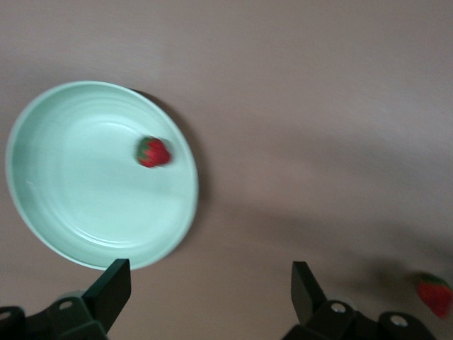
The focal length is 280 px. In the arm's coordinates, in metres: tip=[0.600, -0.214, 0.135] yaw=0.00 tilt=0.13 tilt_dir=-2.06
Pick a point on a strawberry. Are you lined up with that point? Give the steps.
Strawberry: pixel (153, 151)
Going straight down, the gripper lands at: (226, 204)
Offset right in the image ≈ -0.066 m
Offset up in the image ≈ 0.063 m
Image right, in the arm's axes = (cos(yaw), sin(yaw)) = (cos(0.00), sin(0.00)) = (1.000, 0.000)
Image up, in the arm's axes = (-sin(yaw), cos(yaw)) = (0.000, 1.000)
Move = offset right × image right + offset up × image up = -0.066 × (1.000, 0.000) + 0.063 × (0.000, 1.000) = (-0.066, 0.063) m
New position = tip + move = (0.600, -0.214) + (-0.066, 0.063) = (0.534, -0.151) m
Distance to move = √((-0.066)² + 0.063²) = 0.091 m
Lined up (within 0.02 m)? 0.091 ≥ 0.02, so no
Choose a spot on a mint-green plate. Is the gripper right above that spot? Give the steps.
Mint-green plate: pixel (49, 212)
Going straight down, the gripper lands at: (226, 204)
Offset right in the image ≈ -0.198 m
Offset up in the image ≈ -0.007 m
Image right, in the arm's axes = (cos(yaw), sin(yaw)) = (cos(0.00), sin(0.00)) = (1.000, 0.000)
Image up, in the arm's axes = (-sin(yaw), cos(yaw)) = (0.000, 1.000)
Move = offset right × image right + offset up × image up = -0.198 × (1.000, 0.000) + (-0.007) × (0.000, 1.000) = (-0.198, -0.007) m
New position = tip + move = (0.600, -0.214) + (-0.198, -0.007) = (0.402, -0.221) m
Distance to move = √((-0.198)² + (-0.007)²) = 0.198 m
Lined up (within 0.02 m)? 0.198 ≥ 0.02, so no
